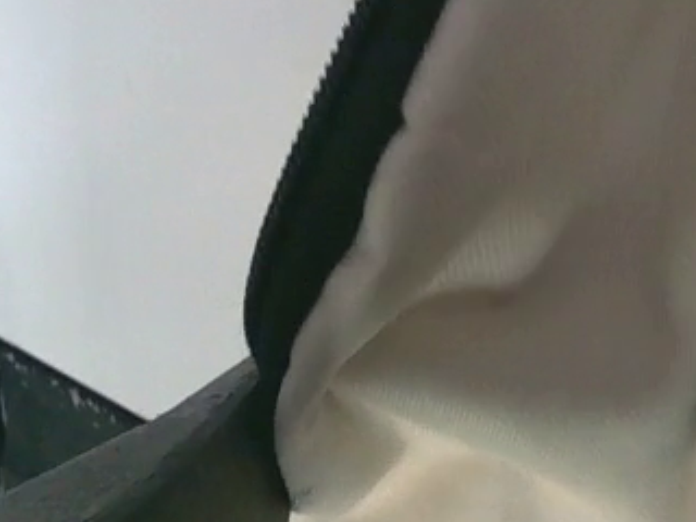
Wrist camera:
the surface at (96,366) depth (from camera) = 15.7 inches
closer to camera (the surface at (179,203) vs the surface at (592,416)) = The surface at (592,416)
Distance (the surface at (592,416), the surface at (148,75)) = 8.7 inches
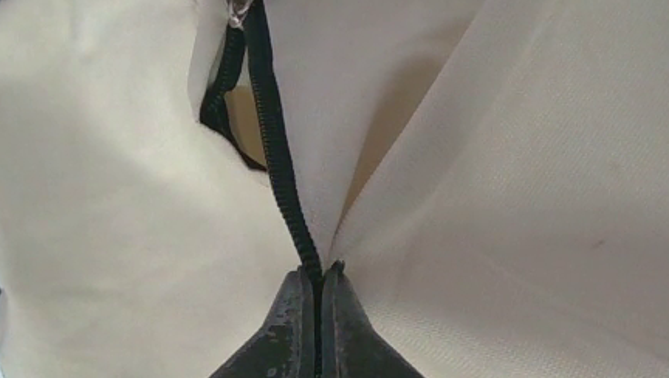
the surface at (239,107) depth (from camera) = 10.3 inches
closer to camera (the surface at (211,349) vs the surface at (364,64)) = The surface at (364,64)
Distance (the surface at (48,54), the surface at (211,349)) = 5.7 inches
